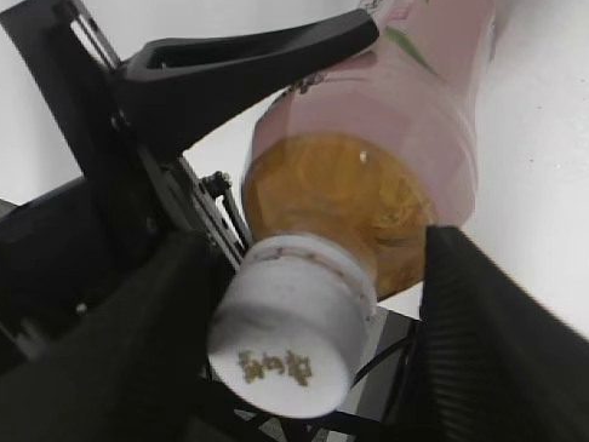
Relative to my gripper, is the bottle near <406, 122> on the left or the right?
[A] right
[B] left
[A] right
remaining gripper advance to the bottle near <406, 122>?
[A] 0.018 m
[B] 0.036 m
[B] 0.036 m
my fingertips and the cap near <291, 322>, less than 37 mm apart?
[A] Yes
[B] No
[A] Yes
